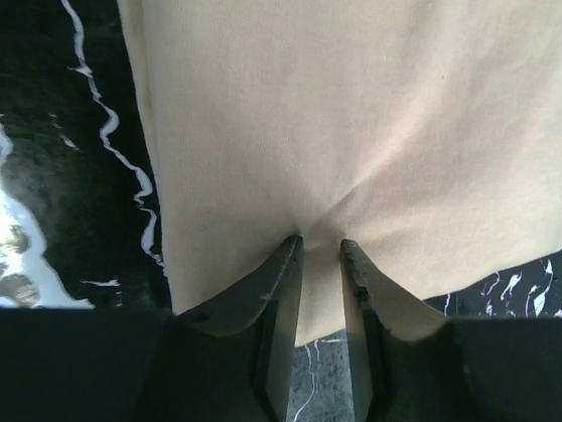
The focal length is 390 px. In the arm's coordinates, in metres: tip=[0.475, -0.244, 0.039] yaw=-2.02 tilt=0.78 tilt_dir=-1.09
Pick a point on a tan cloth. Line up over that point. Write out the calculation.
Tan cloth: pixel (410, 103)
Going straight down, the gripper lands at: (314, 244)
Gap right in the picture ≈ 0.042 m
Gap up in the picture ≈ 0.054 m
Picture right, in the arm's axes = (cos(yaw), sin(yaw)) = (cos(-2.02), sin(-2.02)) = (-0.434, -0.901)
Picture up, in the arm's axes = (-sin(yaw), cos(yaw)) = (0.901, -0.434)
Move = gap right × picture right + gap up × picture up = 0.042 × (-0.434, -0.901) + 0.054 × (0.901, -0.434) = (0.030, -0.061) m
New position = tip + move = (0.475, -0.244) + (0.030, -0.061) = (0.505, -0.305) m
Length of the move = √(0.030² + (-0.061)²) = 0.068 m
Lined up before the move (within 0.02 m)? 0.068 ≥ 0.02, so no
